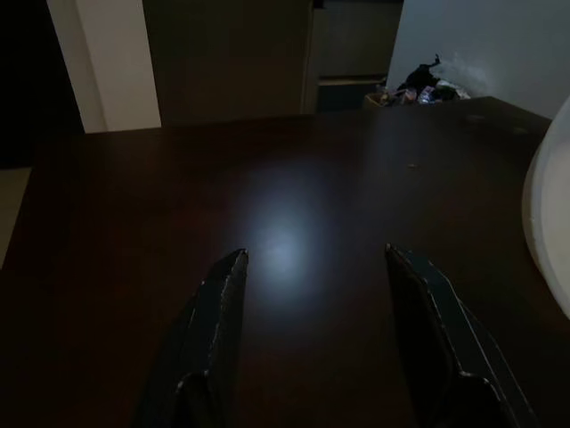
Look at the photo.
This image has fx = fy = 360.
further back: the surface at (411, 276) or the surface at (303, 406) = surface at (303, 406)
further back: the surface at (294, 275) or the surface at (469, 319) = surface at (294, 275)
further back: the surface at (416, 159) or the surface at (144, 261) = surface at (416, 159)
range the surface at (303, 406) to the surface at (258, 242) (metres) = 0.18
